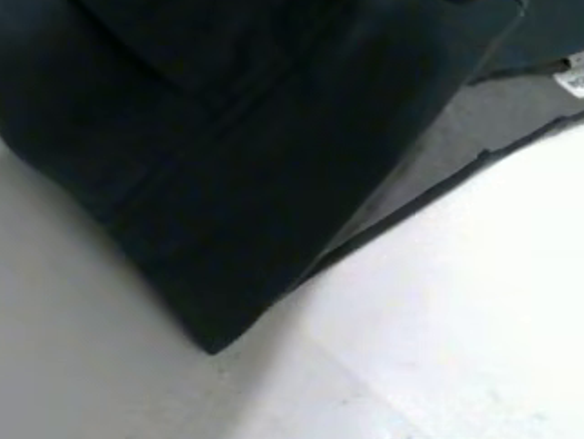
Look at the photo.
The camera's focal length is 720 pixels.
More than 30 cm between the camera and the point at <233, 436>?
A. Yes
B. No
B. No
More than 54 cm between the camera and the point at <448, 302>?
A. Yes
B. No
B. No
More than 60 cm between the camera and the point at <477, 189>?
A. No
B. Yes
A. No
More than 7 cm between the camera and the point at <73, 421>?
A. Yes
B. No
A. Yes
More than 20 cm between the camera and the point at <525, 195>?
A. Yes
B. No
A. Yes
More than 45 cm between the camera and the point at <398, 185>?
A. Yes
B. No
B. No
